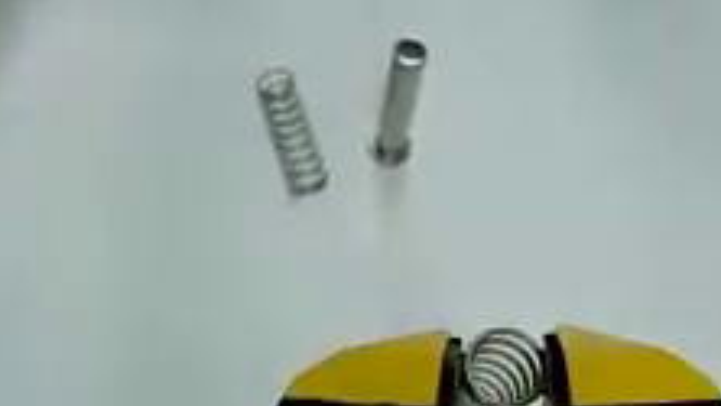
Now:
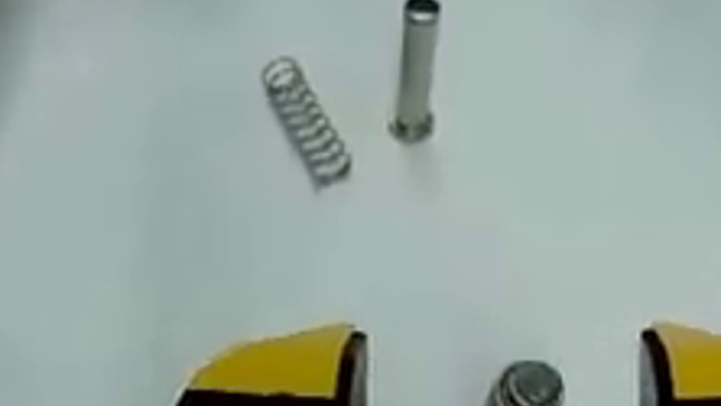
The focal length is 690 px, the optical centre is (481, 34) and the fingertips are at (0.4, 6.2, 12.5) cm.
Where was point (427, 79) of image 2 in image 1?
[408, 113]
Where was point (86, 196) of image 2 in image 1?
[74, 181]
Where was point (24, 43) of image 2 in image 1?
[27, 16]
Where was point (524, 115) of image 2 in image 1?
[499, 152]
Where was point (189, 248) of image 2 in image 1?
[168, 241]
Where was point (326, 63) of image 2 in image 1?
[318, 76]
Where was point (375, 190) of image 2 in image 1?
[347, 206]
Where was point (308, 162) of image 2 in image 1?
[289, 172]
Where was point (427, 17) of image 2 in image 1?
[414, 62]
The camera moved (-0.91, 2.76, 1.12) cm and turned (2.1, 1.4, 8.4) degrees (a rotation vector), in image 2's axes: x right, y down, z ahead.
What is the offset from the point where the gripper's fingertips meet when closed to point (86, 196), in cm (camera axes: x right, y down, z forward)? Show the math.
Same point in image 1: (74, 181)
Lens distortion: too large to triangulate
Depth ≈ 20.7 cm
Right of the camera ≈ -13.8 cm
Down from the camera ≈ 5.6 cm
Offset = (right, down, depth) − fingertips = (-13.8, 5.6, 20.7) − (0.4, 6.2, 12.5) = (-14.2, -0.6, 8.2) cm
Is that point where the fingertips would close? no
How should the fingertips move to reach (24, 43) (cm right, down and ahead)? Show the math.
Same point in image 1: (27, 16)
Lens distortion: too large to triangulate
Depth ≈ 25.5 cm
Right of the camera ≈ -20.1 cm
Down from the camera ≈ 0.4 cm
Offset = (right, down, depth) − fingertips = (-20.1, 0.4, 25.5) − (0.4, 6.2, 12.5) = (-20.5, -5.8, 13.0) cm
Is that point where the fingertips would close? no
